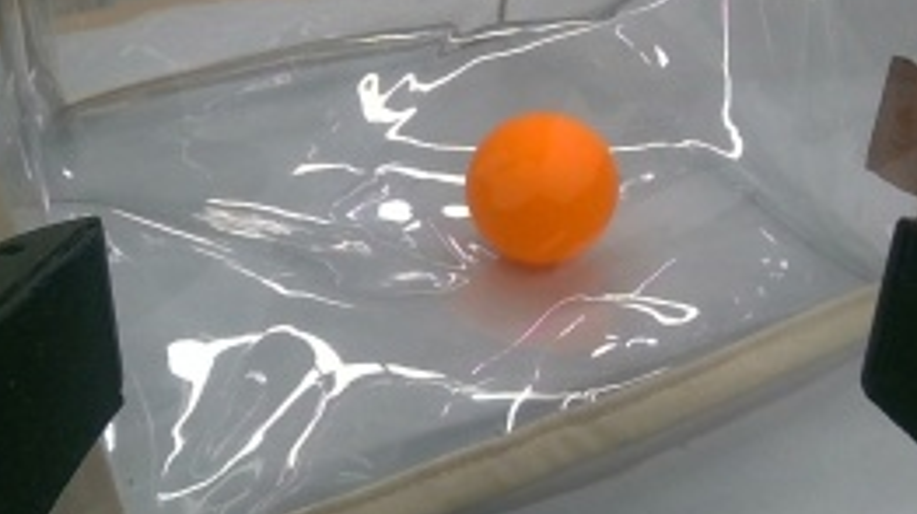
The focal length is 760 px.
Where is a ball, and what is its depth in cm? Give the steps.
Location: (544, 187)
Edge pixels: (542, 113), (542, 270)
Size in pixels = 270 - 113 = 157 px
Real size ≈ 4.3 cm
Depth = focal length * real size / size in pixels = 760 * 4.3 / 157 = 20.8 cm
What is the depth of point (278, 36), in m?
0.37
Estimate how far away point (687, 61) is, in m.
0.33
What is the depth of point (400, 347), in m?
0.19
